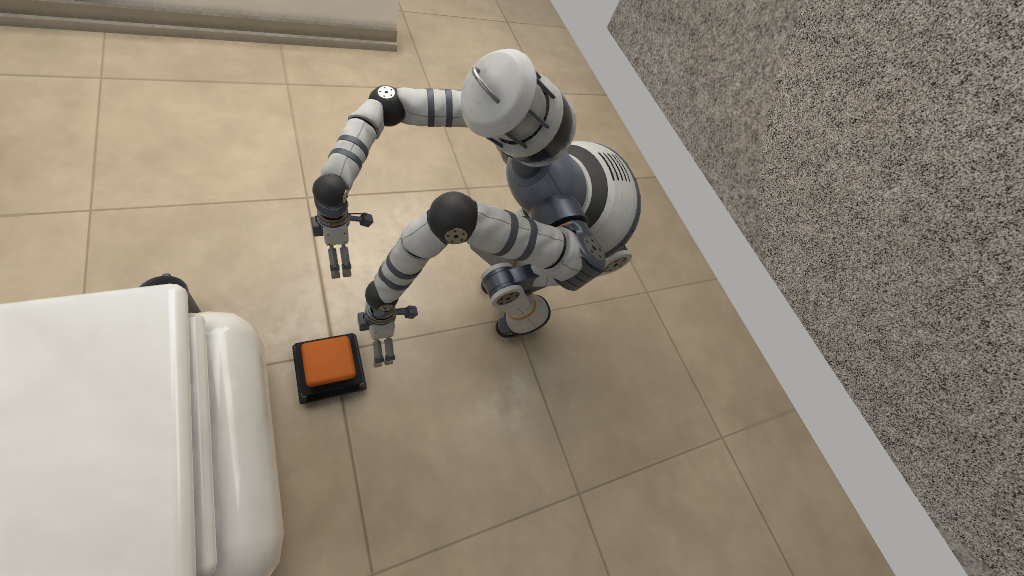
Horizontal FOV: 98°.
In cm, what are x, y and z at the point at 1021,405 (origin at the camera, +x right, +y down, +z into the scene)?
(159.5, 36.8, 140.9)

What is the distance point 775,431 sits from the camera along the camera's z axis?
5.478ft

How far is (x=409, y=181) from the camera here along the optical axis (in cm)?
176.8

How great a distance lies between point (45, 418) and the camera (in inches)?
31.97

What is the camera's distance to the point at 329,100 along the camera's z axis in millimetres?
1863

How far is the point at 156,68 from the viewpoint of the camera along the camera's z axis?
1690 millimetres

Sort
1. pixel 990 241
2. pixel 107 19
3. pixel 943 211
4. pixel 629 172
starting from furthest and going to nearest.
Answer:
pixel 107 19, pixel 943 211, pixel 990 241, pixel 629 172

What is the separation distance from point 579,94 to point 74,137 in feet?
6.867

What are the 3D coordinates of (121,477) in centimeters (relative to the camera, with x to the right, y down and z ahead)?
(-69.5, 33.7, 80.1)

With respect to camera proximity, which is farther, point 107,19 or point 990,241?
point 107,19

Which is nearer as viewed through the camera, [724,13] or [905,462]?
[905,462]

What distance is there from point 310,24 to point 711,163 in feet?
6.540

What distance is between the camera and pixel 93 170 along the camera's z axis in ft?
4.654

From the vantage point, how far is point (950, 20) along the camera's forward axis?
1427 millimetres

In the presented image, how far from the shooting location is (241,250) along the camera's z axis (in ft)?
4.680

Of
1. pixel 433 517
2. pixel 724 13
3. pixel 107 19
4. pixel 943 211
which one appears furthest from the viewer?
pixel 724 13

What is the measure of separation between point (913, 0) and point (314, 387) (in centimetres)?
226.6

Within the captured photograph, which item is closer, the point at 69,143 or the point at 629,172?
the point at 629,172

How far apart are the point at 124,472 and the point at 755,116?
247.1 cm

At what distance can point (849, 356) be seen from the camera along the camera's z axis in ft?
6.058

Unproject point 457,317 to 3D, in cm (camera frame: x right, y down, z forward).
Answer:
(-18.5, 10.0, 152.8)

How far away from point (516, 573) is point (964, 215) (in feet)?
5.864

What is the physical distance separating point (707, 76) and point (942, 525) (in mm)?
2110
